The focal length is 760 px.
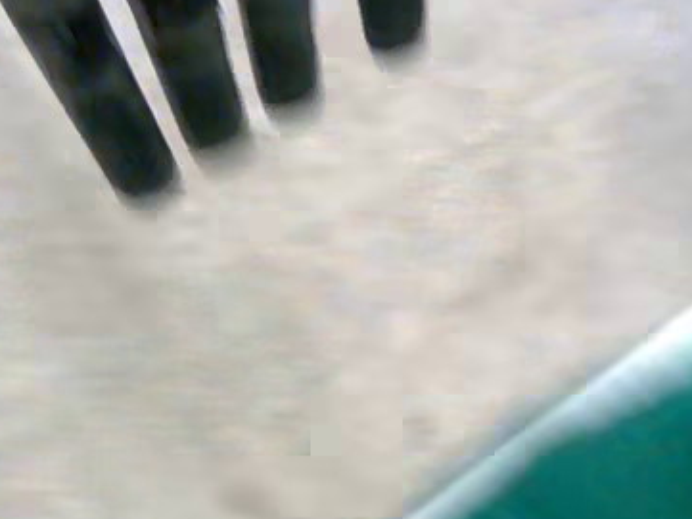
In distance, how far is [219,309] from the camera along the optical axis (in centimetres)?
69.9

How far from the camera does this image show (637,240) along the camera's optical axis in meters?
0.894

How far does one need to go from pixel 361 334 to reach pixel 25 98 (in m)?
0.365

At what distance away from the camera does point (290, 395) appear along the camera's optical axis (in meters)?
0.706

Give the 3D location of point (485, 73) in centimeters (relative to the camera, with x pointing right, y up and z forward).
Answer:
(15.9, 21.0, 85.7)

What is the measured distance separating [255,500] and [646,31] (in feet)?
2.469

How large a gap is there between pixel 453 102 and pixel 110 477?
1.693ft

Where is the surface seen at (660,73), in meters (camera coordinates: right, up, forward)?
(0.406, 0.240, 0.957)

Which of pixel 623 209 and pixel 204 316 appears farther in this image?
pixel 623 209

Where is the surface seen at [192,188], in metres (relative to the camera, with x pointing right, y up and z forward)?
(-0.140, 0.064, 0.713)

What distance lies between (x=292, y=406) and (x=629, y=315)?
426 millimetres

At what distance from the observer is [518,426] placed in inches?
30.96

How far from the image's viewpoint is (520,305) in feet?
2.677

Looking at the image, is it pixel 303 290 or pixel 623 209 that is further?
pixel 623 209

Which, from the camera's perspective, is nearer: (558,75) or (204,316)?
(204,316)

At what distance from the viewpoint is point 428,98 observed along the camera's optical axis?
2.700 ft

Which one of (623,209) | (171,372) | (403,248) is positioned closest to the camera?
(171,372)

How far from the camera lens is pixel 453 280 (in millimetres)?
791

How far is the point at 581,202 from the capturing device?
2.867 ft

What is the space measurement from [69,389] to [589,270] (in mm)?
566

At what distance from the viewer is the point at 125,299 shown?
67.2cm

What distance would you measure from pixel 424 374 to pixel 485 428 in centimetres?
9.0

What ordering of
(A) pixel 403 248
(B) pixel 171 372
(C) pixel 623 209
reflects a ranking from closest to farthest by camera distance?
(B) pixel 171 372
(A) pixel 403 248
(C) pixel 623 209
